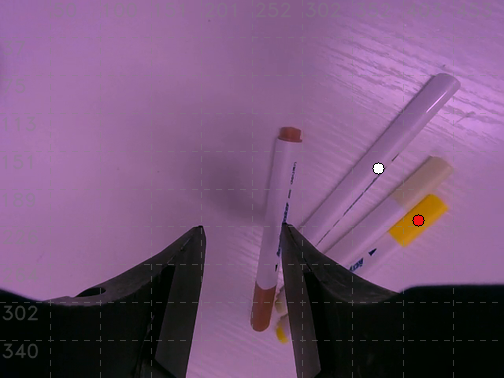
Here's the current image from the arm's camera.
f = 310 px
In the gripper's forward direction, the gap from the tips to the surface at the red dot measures 0.009 m.
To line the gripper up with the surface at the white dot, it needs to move 0.070 m to the right.
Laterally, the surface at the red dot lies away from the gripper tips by 0.091 m to the right.
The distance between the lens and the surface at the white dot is 0.161 m.
